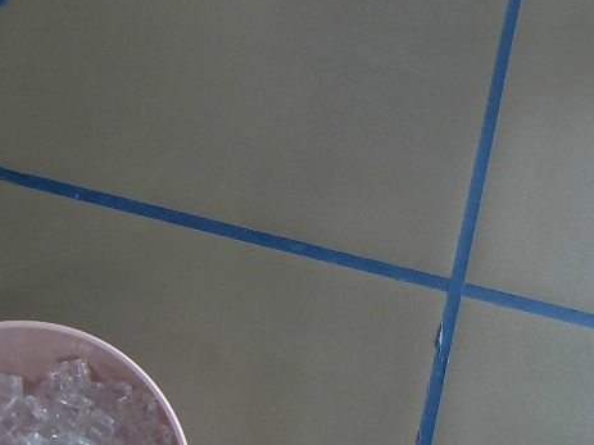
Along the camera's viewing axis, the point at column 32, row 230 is 44.6 cm out.
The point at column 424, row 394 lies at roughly 41.4 cm from the camera.
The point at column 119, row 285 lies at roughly 43.5 cm from the camera.
